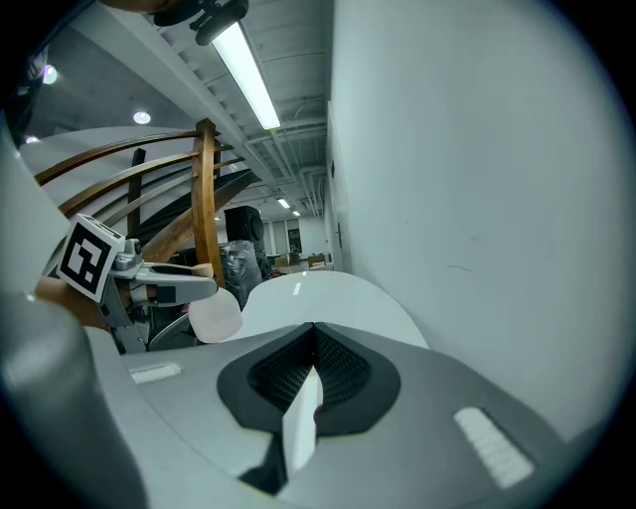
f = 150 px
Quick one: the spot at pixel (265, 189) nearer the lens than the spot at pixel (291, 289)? No.
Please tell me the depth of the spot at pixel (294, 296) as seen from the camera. 62.5 cm.
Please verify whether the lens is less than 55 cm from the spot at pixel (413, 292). Yes.
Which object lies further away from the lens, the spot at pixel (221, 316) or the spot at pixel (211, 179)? The spot at pixel (211, 179).
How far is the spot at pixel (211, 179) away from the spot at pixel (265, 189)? 222.5 cm.
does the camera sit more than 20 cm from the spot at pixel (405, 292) Yes.
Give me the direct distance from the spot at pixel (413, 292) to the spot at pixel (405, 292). 4.1 cm.
